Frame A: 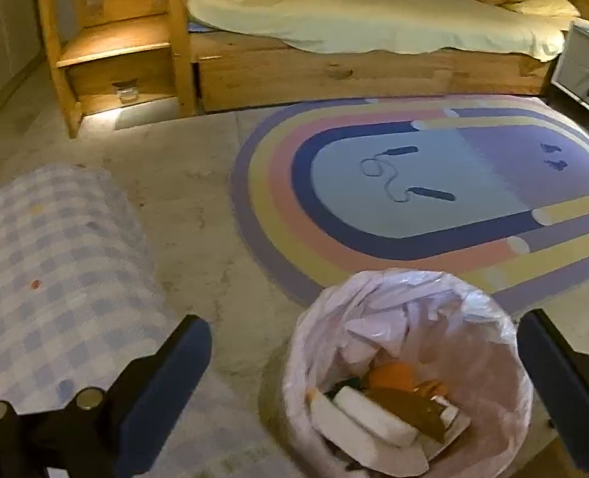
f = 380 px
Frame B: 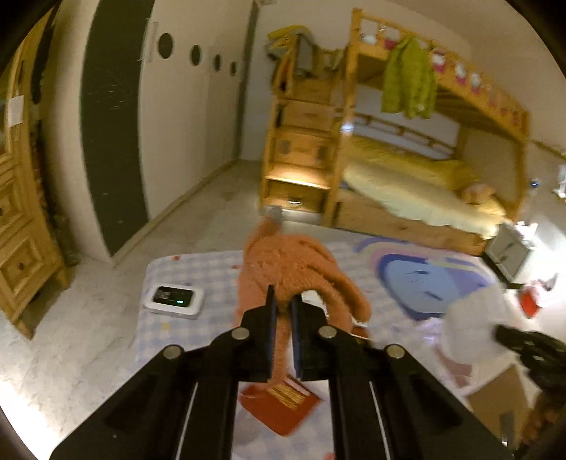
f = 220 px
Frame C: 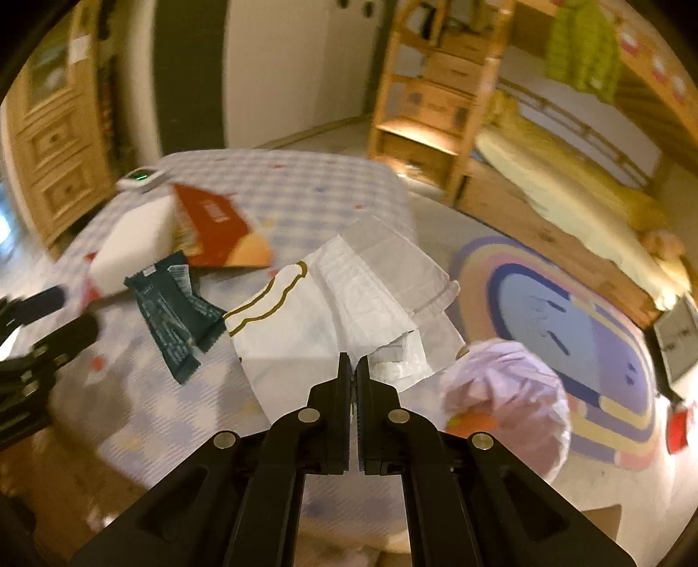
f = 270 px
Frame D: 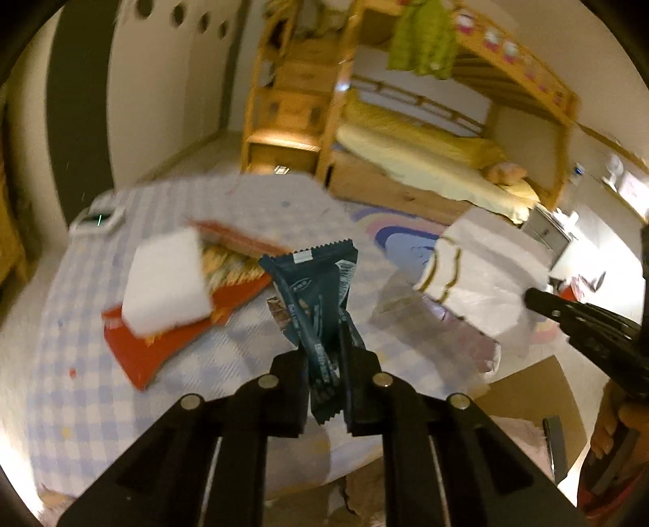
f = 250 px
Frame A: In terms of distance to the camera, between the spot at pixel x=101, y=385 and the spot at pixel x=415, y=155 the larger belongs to the spot at pixel x=415, y=155.
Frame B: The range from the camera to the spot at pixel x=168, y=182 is 1.28 m.
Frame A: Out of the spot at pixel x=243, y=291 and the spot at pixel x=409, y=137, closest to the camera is the spot at pixel x=243, y=291.
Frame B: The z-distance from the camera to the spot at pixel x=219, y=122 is 1.78 m.
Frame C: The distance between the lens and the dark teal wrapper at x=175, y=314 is 0.16 m.
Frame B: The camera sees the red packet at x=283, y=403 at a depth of 0.20 m.
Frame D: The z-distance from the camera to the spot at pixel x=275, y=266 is 0.10 m.
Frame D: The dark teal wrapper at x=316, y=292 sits 0.11 m from the camera.
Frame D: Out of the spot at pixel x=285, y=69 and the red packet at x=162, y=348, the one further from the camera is the spot at pixel x=285, y=69.
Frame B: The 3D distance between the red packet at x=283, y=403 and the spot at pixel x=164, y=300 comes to 0.24 m.
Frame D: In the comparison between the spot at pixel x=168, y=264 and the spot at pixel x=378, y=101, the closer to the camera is the spot at pixel x=168, y=264.
